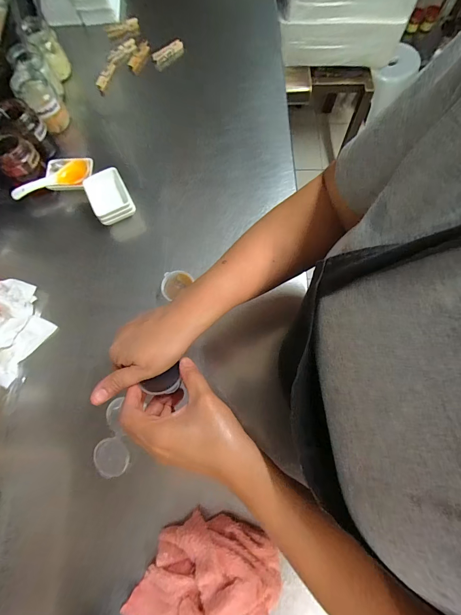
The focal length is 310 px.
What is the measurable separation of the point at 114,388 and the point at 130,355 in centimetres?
3.8

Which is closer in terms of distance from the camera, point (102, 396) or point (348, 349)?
point (348, 349)

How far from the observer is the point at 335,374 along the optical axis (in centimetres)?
22.2

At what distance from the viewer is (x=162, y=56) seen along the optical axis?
0.65 meters

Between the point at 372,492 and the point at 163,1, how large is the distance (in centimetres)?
148.9

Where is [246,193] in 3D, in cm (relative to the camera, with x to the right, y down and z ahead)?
(2.9, -20.3, 55.0)

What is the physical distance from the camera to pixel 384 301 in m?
0.19

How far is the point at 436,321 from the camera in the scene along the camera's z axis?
0.546ft

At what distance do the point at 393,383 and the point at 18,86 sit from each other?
0.72m

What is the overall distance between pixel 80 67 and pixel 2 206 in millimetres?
425

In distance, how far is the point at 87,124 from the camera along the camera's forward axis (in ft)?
2.43

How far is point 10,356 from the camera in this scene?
46.5 cm

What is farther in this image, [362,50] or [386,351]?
[362,50]

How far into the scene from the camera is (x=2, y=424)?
1.857 feet

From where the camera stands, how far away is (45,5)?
2.115 ft

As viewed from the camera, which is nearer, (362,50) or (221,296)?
(221,296)

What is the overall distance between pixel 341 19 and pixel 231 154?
2.927 feet

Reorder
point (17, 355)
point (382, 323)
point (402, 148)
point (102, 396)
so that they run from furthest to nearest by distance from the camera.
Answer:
point (17, 355) → point (102, 396) → point (402, 148) → point (382, 323)

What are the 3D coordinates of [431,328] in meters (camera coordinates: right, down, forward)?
(0.110, 0.012, 0.168)

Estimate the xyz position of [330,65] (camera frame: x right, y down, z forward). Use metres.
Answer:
(0.382, -0.928, 1.178)

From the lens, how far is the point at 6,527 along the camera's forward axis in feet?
1.37

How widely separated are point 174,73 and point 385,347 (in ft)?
2.47

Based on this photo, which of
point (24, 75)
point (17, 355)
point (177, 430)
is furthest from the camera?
point (24, 75)
